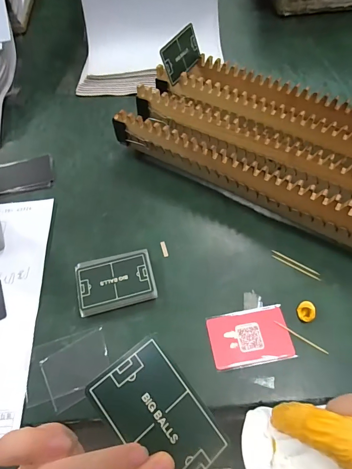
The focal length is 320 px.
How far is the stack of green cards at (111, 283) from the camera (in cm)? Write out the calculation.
Endpoints: (76, 292), (153, 273)
Real size ≈ 9.3 cm
Apparent size = √((153 - 76)² + (292 - 273)²) = 79 px
Distance from the camera = focal length × real size / apparent size = 320 × 9.3 / 79 = 37.7 cm
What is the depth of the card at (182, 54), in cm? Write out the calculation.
Endpoints: (190, 23), (172, 85)
Real size ≈ 9.8 cm
Apparent size = √((190 - 172)² + (85 - 23)²) = 65 px
Distance from the camera = focal length × real size / apparent size = 320 × 9.8 / 65 = 48.2 cm
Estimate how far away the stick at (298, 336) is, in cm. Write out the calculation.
Endpoints: (274, 321), (328, 354)
Real size ≈ 6.9 cm
Apparent size = √((328 - 274)² + (354 - 321)²) = 63 px
Distance from the camera = focal length × real size / apparent size = 320 × 6.9 / 63 = 35.0 cm
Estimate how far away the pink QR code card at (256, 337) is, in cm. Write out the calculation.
Endpoints: (210, 347), (288, 332)
Real size ≈ 8.7 cm
Apparent size = √((288 - 210)² + (347 - 332)²) = 79 px
Distance from the camera = focal length × real size / apparent size = 320 × 8.7 / 79 = 35.2 cm
